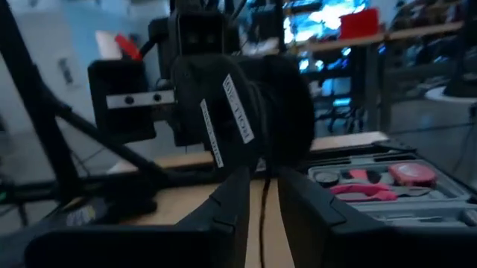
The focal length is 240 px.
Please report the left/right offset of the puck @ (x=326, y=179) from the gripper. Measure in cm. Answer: right by 14.1 cm
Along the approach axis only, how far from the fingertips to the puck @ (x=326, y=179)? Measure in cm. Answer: around 27.6 cm
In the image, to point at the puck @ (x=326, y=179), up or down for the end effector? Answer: down
